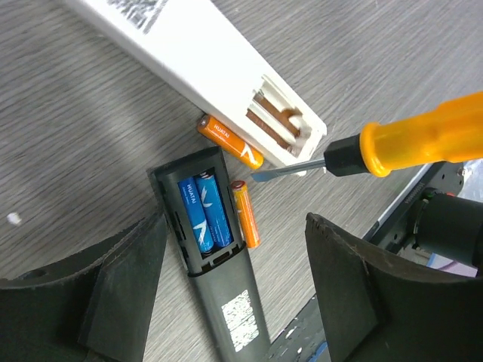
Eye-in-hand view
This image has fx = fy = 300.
Relative to the hand, does the orange battery at (212, 128) fall on the left or right?
Left
Forward distance along the approach axis, fingertips to the orange battery at (212, 128)? (Unit: centimetres) Round it.
3 cm
Should the hand be moved left or right to match up with the orange-handled screwdriver at (447, 133)?
Right
sideways move needed to align with the blue battery at (190, 196)? (Unit: centimetres) Round it.
2 cm left
